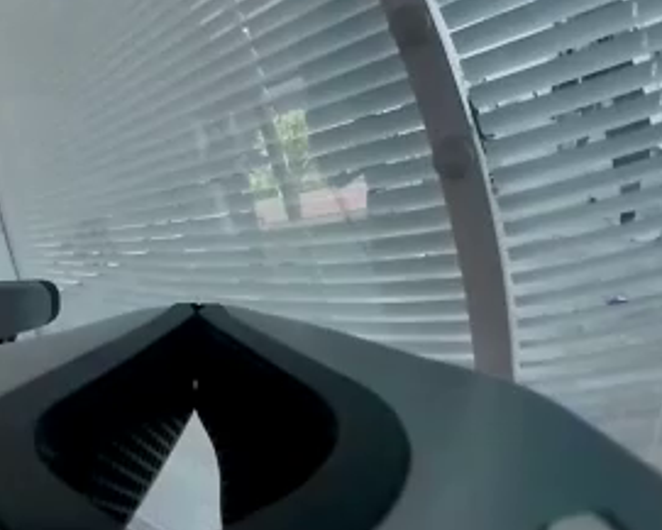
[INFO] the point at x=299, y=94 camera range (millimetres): 323
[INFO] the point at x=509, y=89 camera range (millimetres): 257
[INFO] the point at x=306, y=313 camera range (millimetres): 434
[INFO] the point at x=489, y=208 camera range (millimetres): 299
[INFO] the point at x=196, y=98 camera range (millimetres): 368
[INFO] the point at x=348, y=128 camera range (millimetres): 322
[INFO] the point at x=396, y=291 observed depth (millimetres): 375
